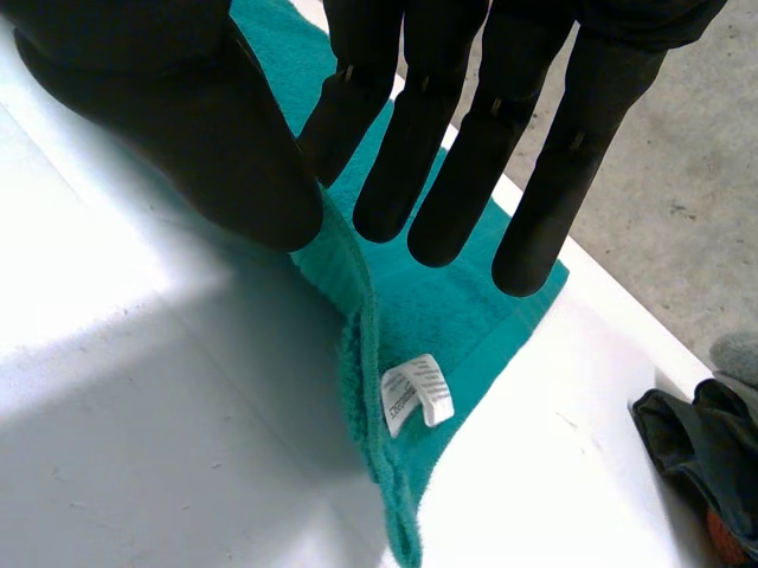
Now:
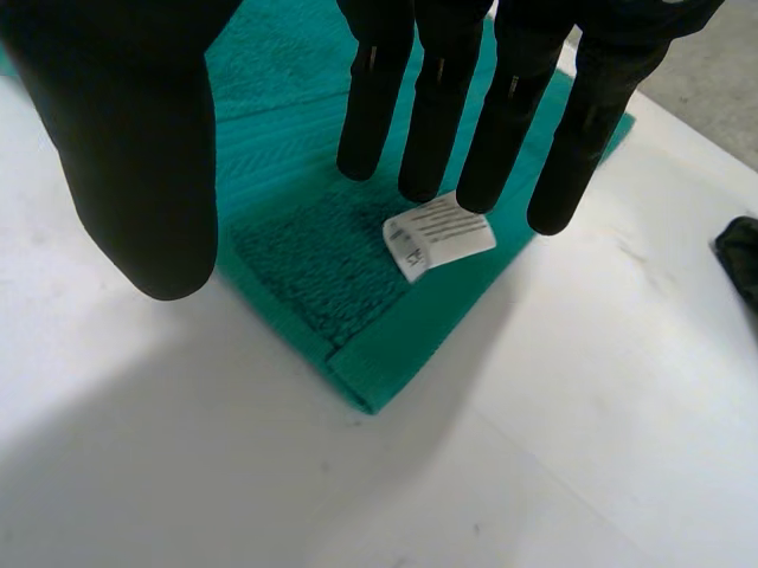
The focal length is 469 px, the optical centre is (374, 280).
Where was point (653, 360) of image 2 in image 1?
[582, 542]
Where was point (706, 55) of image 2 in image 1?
[626, 218]
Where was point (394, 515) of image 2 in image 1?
out of view
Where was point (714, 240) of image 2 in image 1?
[632, 405]
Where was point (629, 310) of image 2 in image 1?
[563, 484]
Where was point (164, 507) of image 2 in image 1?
out of view
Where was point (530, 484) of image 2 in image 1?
out of view
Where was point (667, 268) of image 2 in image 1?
[594, 434]
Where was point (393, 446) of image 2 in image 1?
out of view
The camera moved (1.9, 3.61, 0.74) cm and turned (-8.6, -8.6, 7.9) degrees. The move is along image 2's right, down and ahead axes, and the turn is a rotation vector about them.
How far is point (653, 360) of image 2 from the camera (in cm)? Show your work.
Same point in image 1: (582, 542)
Lens distortion: small
Without the rotation = (582, 542) rotated by (8.6, 8.6, -7.9) degrees = (686, 439)
Parallax in y = 439 − 360 = 79 px
Pixels from centre = 439 − 280 = 159 px
Depth = (focal length × move down − pixels from centre × move ahead) / parallax = (469 × 3.61 − 159 × 0.74) / 79 = (1693.09 − 117.66) / 79 = 1575.43 / 79 = 19.9 cm
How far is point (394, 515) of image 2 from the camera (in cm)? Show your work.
Same point in image 1: out of view, so can't triangulate
Depth by eye ≈ 11.3 cm
